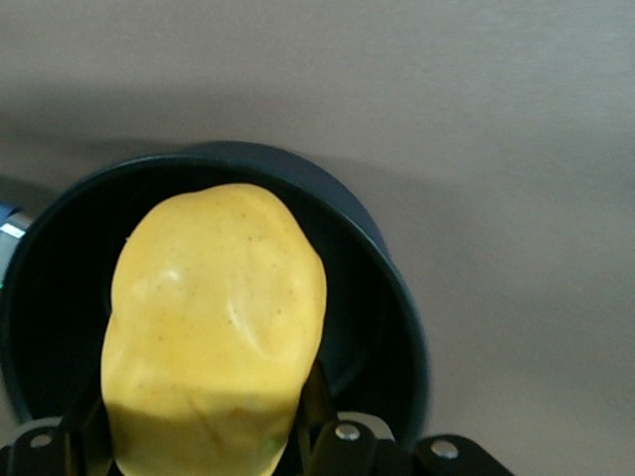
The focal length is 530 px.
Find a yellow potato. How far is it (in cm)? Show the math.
Pixel: (212, 343)
Edges: (112, 312), (306, 377)
Size in pixels = √((306 − 112)² + (377 − 312)²) = 205 px
True size ≈ 5.0 cm
Distance from the camera = focal length × true size / size in pixels = 530 × 5.0 / 205 = 12.9 cm
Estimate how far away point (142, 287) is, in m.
0.12
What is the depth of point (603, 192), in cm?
23.7
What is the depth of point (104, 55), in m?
0.27
